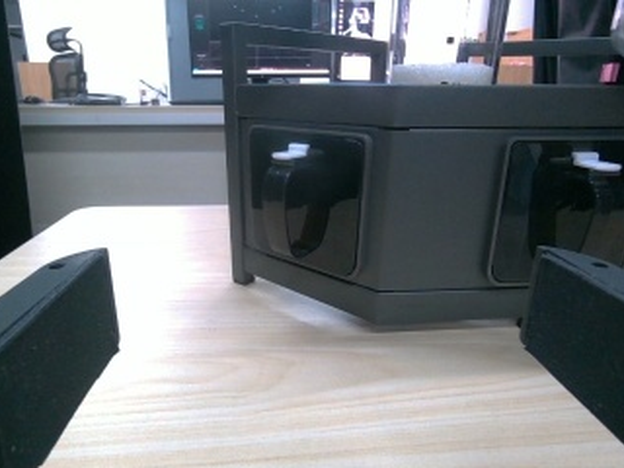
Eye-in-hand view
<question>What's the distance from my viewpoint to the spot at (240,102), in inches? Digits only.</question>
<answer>8.5</answer>
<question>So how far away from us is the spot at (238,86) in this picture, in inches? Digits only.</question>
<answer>8.4</answer>
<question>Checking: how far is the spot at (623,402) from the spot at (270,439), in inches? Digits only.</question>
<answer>3.8</answer>
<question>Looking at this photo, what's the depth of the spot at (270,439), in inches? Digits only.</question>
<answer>5.4</answer>
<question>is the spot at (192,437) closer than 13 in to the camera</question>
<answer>yes</answer>
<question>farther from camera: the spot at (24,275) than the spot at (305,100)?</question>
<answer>yes</answer>
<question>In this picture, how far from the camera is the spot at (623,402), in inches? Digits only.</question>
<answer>3.0</answer>
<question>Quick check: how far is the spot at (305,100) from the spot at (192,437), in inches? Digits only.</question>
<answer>5.7</answer>
